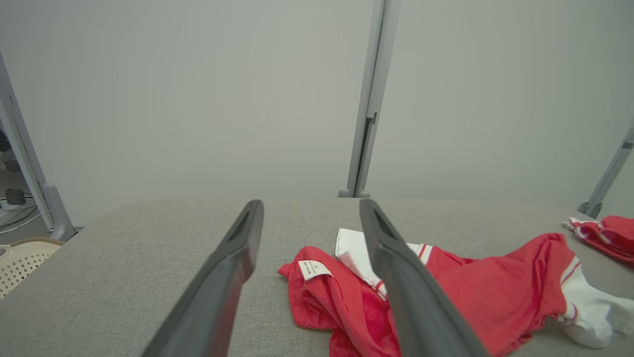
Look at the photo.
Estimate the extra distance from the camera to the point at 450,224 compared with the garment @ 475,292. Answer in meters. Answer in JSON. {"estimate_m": 0.193}
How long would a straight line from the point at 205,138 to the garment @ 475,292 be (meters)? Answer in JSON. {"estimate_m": 0.743}
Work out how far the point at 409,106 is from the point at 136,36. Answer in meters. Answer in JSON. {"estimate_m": 0.768}
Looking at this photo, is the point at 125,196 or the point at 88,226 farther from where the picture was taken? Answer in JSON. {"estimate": "point at 125,196"}
